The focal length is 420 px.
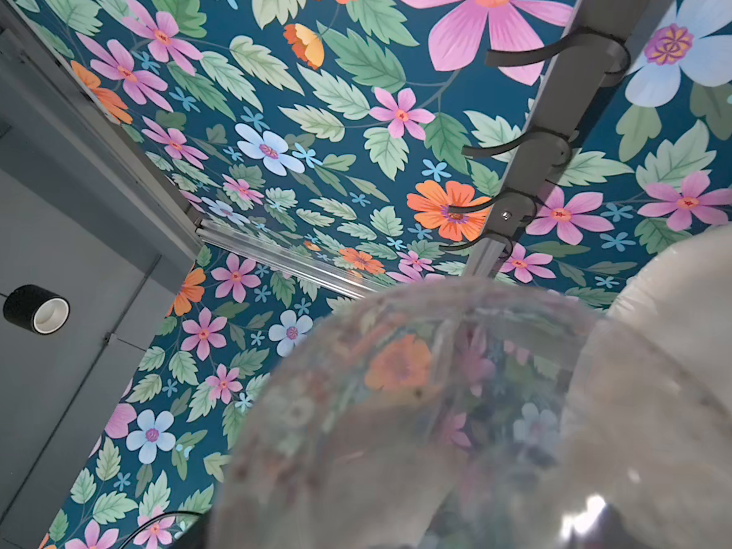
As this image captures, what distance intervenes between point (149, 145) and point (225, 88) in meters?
0.290

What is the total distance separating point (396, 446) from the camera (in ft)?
0.346

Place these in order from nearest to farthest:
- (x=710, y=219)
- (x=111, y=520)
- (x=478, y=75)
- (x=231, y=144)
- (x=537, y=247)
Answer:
1. (x=478, y=75)
2. (x=710, y=219)
3. (x=537, y=247)
4. (x=231, y=144)
5. (x=111, y=520)

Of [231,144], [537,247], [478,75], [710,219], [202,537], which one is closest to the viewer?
[202,537]

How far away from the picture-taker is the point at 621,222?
15.45 inches

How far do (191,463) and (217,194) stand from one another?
1.568 ft

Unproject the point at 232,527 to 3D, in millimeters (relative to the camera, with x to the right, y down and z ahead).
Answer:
(-22, 40, 71)

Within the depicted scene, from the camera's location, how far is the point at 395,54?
1.114 feet

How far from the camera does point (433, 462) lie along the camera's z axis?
10.5 cm

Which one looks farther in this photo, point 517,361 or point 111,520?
point 111,520

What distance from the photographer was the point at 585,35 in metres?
0.221

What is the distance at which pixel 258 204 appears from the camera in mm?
718

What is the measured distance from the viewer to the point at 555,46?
22.0 centimetres

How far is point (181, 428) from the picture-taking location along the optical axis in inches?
33.28

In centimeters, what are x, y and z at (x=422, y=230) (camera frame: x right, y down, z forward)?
(8.0, -5.4, 55.7)

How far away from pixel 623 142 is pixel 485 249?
18.3 centimetres

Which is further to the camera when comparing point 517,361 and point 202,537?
point 517,361

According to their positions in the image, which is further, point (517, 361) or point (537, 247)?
point (537, 247)

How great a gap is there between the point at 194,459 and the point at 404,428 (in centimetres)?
83.2

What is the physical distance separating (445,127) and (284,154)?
9.39 inches

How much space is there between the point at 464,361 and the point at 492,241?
0.350 meters

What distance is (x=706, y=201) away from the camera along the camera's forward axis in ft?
1.082

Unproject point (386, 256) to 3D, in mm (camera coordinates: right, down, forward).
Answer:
(38, -27, 680)
